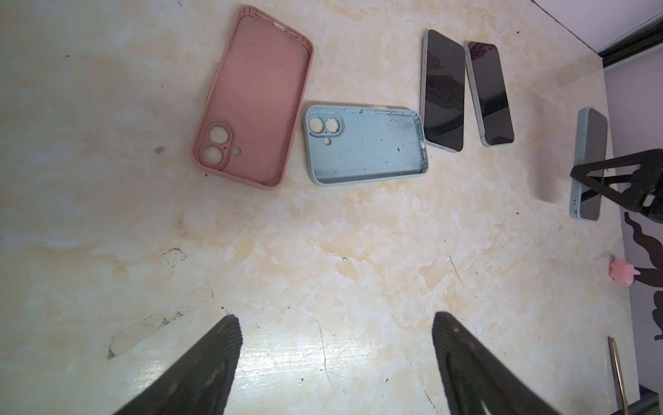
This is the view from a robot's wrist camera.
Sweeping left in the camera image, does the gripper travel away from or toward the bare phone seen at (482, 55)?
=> Away from.
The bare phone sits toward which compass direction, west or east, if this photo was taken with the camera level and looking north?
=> East.
